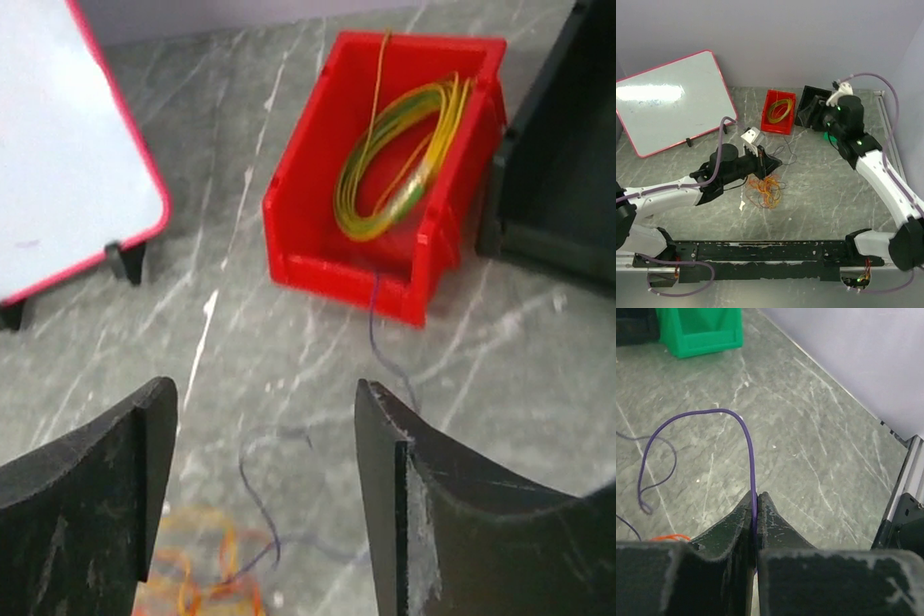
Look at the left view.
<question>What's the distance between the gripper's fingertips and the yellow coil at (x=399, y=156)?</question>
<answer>Distance is 34.3 centimetres.</answer>
